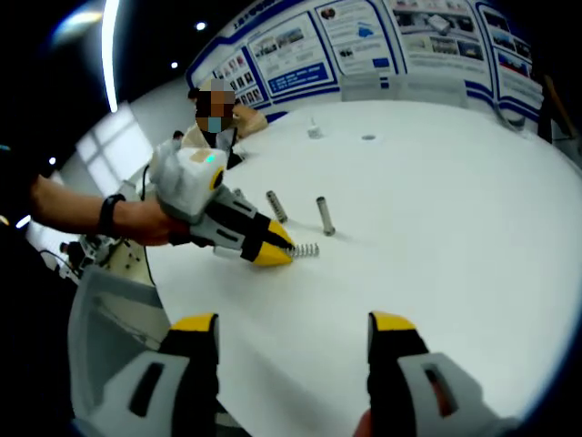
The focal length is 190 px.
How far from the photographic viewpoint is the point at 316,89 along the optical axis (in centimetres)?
200.0

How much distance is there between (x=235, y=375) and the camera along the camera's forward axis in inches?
6.04

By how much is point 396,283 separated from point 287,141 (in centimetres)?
58.0

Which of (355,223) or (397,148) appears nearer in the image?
(355,223)

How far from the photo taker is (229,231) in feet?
0.692

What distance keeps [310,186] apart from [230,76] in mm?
3534

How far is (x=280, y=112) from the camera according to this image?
2636 millimetres

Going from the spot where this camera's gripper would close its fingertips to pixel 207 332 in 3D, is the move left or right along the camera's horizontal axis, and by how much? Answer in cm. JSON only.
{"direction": "left", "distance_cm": 4.5}

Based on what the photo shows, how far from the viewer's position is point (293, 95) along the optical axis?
225.3cm

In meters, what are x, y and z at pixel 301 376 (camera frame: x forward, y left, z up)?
(0.140, -0.007, -0.143)

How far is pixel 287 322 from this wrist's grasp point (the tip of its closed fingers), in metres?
0.076

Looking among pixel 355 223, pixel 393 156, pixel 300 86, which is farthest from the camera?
pixel 300 86

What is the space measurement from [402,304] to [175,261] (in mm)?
402

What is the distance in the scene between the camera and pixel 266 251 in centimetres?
22.3

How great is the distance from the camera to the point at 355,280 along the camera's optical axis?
0.649 ft

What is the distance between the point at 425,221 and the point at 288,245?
0.626 ft

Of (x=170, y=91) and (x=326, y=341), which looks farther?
(x=170, y=91)

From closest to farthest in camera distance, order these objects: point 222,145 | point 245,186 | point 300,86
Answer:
point 245,186
point 222,145
point 300,86

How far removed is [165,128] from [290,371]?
4.938m

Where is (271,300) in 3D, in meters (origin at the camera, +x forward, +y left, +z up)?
(0.214, 0.027, -0.090)

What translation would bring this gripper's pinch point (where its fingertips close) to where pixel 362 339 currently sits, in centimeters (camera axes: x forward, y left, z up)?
(2.4, -6.1, -4.6)

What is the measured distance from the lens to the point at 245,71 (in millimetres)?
2263

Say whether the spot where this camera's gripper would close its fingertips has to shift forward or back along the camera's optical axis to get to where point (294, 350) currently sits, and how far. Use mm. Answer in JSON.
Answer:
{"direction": "forward", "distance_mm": 37}

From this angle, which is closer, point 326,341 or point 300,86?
point 326,341

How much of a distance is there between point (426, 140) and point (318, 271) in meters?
0.425

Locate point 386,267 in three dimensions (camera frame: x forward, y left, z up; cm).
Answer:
(19.5, -10.5, -4.7)

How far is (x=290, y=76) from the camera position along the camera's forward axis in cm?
200.5
